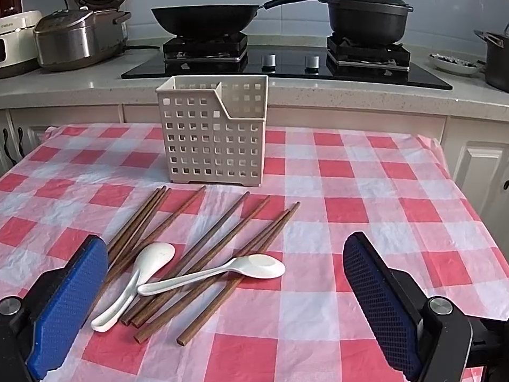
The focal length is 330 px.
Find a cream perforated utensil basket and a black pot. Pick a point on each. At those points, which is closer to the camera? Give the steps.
Cream perforated utensil basket: pixel (213, 116), depth ≈ 44.2 cm
Black pot: pixel (367, 17), depth ≈ 73.4 cm
Comparison: 44.2 < 73.4
Closer to the camera: cream perforated utensil basket
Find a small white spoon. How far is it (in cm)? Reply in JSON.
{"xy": [154, 256], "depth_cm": 34.0}
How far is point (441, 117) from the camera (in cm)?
61.5
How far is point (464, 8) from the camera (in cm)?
96.4
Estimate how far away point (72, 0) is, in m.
1.156
